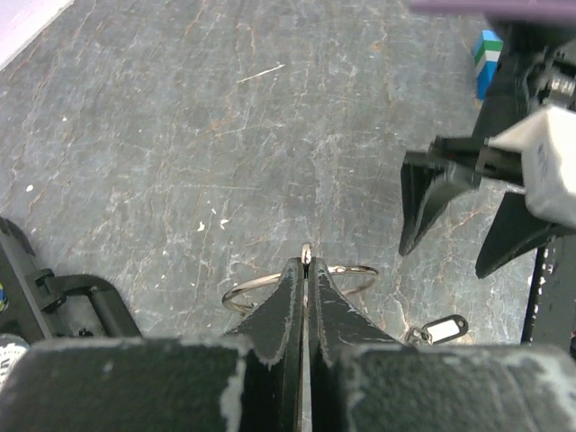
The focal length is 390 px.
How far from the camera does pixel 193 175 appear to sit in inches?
18.01

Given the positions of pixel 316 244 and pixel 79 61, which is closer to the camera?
pixel 316 244

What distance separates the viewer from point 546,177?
0.571 feet

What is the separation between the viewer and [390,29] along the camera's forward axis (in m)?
0.559

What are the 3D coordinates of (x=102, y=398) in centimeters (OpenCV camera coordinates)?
(-1.5, 1.5, 3.2)

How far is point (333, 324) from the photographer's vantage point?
3.34 inches

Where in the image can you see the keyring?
(346, 270)

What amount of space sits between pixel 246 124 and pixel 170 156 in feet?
0.323

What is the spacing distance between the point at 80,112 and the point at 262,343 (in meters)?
0.518

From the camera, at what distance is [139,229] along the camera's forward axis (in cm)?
43.0

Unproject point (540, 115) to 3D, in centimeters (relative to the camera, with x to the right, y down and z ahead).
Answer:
(12.5, -5.0, 18.4)

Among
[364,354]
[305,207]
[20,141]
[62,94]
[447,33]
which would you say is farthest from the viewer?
[447,33]

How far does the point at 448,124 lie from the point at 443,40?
154mm

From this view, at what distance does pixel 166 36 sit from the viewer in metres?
0.554

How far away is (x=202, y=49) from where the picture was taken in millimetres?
543

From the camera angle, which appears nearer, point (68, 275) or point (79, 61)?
point (68, 275)

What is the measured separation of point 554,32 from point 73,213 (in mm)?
459

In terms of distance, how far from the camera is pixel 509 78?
9.49 inches
